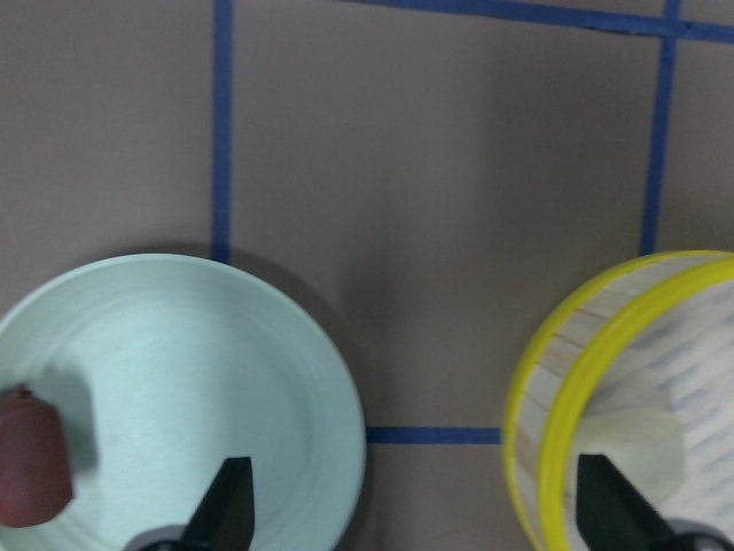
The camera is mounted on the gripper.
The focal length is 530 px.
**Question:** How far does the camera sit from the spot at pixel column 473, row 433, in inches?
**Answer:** The camera is 12.2 inches from the spot at pixel column 473, row 433.

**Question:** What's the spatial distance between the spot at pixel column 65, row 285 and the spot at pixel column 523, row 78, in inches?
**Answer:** roughly 10.3 inches

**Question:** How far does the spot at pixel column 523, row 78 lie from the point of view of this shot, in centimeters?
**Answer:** 29.2 centimeters or so.

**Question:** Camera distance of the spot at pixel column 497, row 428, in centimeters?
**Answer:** About 31.1 centimeters.

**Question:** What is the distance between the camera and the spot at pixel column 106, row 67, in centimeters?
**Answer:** Maybe 27.2 centimeters.

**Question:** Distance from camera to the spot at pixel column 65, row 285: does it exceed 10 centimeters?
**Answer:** yes

